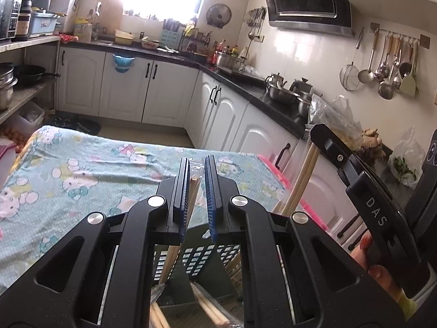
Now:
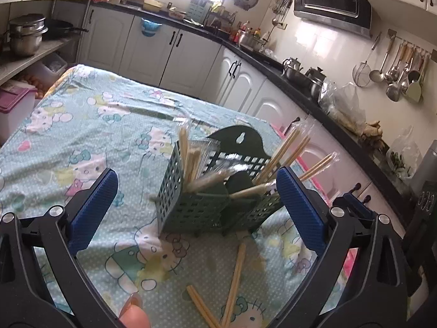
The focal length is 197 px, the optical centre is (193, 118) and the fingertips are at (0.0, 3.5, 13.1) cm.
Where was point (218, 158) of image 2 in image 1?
[185, 254]
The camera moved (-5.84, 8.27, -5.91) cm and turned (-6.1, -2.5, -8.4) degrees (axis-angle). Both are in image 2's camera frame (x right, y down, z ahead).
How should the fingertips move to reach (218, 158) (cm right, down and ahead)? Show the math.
In image 1: (185, 254)
Lens distortion: too large to triangulate
Depth by eye ≈ 27.5 cm
Right of the camera = (x − centre x) × depth ÷ focal length = (218 − 193) × 27.5 ÷ 197 = 3.5 cm
Down from the camera = (y − centre y) × depth ÷ focal length = (158 − 118) × 27.5 ÷ 197 = 5.6 cm
Offset = (right, down, depth) − fingertips = (3.5, 5.6, 27.5) − (0.0, 3.5, 13.1) = (3.5, 2.1, 14.4) cm
Between the fingers? no
